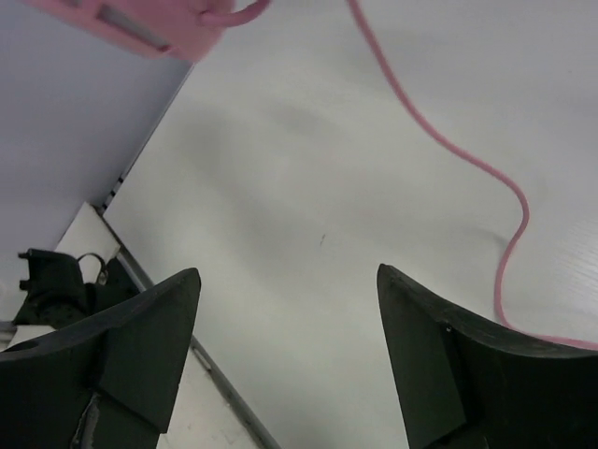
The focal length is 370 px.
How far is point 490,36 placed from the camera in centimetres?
35.7

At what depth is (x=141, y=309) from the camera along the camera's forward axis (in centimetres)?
9.8

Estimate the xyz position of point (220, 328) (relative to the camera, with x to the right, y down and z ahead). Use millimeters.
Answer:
(-93, 118, 428)

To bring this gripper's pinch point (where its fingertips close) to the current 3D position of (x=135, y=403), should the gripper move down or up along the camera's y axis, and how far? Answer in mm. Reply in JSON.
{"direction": "down", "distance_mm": 25}

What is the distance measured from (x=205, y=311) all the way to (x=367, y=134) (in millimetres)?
282

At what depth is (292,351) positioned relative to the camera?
0.37 m

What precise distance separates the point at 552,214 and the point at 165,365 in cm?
29.5

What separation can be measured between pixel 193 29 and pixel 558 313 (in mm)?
291

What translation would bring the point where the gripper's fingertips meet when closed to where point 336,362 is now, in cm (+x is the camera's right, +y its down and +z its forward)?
(3.8, 10.6, 19.1)

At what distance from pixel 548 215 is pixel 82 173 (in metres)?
0.72

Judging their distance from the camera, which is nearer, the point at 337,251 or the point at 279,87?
the point at 337,251

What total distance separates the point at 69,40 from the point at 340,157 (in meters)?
0.49

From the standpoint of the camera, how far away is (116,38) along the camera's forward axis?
138 mm

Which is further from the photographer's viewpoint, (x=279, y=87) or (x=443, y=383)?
(x=279, y=87)

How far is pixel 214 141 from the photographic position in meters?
0.55

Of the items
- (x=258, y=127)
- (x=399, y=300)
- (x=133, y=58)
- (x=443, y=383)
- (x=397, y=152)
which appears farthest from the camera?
(x=133, y=58)

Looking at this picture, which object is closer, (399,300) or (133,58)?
(399,300)

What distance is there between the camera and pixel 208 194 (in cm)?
51.5

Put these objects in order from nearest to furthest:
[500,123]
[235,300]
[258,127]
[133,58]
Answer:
[500,123] → [235,300] → [258,127] → [133,58]

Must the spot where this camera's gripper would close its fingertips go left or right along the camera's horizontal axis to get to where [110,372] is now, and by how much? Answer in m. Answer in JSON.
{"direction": "left", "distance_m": 0.036}

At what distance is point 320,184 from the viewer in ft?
1.36

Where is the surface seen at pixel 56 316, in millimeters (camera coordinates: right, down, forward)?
(-285, 104, 426)

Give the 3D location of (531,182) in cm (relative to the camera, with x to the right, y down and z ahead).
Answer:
(18.7, -3.6, 29.7)

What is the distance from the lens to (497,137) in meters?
0.32

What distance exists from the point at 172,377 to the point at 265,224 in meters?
0.33

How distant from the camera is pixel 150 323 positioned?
101 millimetres

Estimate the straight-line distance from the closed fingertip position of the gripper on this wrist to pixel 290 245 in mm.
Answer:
262
